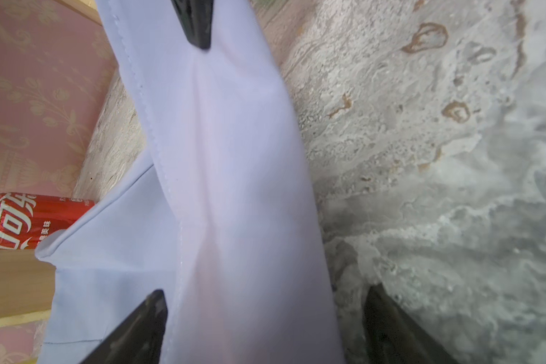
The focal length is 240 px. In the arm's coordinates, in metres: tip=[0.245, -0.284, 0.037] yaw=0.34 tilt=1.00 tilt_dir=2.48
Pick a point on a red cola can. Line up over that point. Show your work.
Red cola can: pixel (25, 221)
Going straight down, the gripper lands at: (307, 289)
Offset right in the picture ≈ -0.337 m
Offset up in the picture ≈ 0.045 m
Picture right, in the arm's axes = (cos(yaw), sin(yaw)) = (cos(0.34), sin(0.34)) = (0.943, 0.333)
Picture up, in the arm's axes = (-sin(yaw), cos(yaw)) = (-0.333, 0.943)
Move = offset right · picture right + offset up · picture up = -0.337 · (0.943, 0.333) + 0.045 · (-0.333, 0.943) = (-0.333, -0.070) m
New position = tip + move = (0.245, -0.284) + (-0.333, -0.070) = (-0.088, -0.354) m
Distance to move = √((-0.333)² + (-0.070)²) = 0.340 m
Lined up to begin with (within 0.02 m)? 0.340 ≥ 0.02, so no
